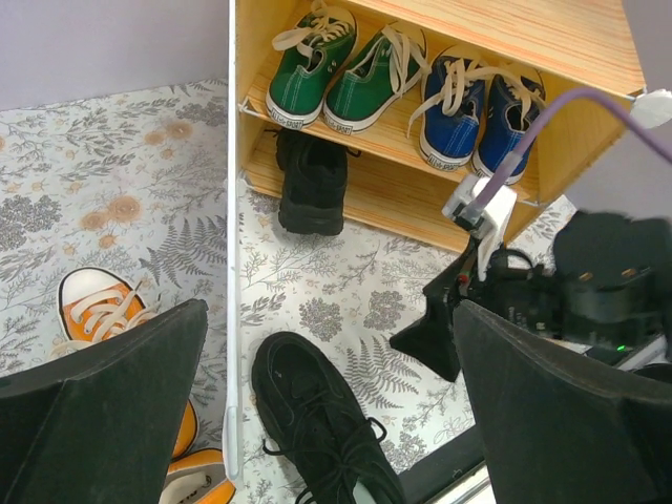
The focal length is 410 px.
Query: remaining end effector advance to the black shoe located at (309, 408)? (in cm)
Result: That'd be 6.7 cm.
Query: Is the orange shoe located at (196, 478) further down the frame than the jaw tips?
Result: Yes.
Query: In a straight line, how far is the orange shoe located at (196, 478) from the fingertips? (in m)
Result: I'd put it at 0.335 m.
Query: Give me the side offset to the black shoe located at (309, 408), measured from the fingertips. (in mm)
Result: Maybe 27 mm left.
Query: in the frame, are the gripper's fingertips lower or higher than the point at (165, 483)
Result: The gripper's fingertips are higher in the frame.
